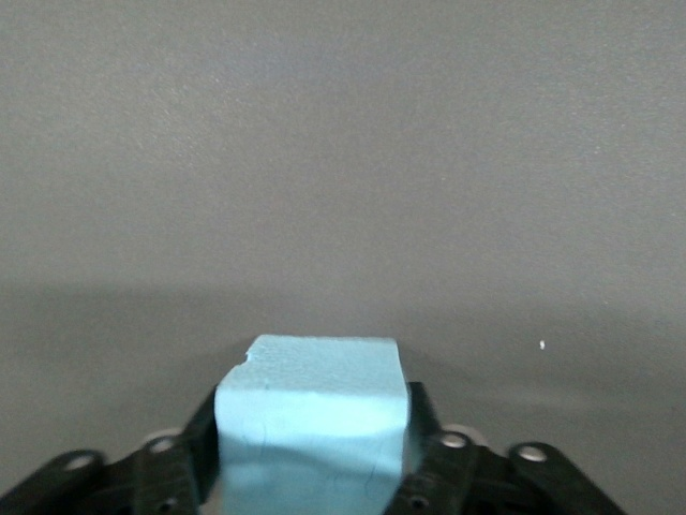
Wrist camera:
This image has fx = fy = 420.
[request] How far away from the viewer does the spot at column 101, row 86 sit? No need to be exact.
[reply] 17cm
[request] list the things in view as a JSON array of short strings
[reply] ["light blue block", "black gripper fingers", "grey surface", "small white speck"]
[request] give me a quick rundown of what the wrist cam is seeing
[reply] A light blue block with a chipped corner sits between two black gripper fingers at the bottom of the frame. Behind it is a plain grey surface, darker toward the lower part, with a small white speck on the right. Nothing else is around.
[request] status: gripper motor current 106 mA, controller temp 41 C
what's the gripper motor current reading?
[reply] 106 mA
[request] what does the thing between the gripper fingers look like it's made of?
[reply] Foam, by the look of it
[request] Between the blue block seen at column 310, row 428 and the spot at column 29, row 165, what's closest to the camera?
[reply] the blue block seen at column 310, row 428
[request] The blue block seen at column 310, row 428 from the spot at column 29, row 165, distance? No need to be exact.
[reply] 16cm
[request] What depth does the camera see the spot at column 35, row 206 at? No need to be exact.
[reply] 18cm
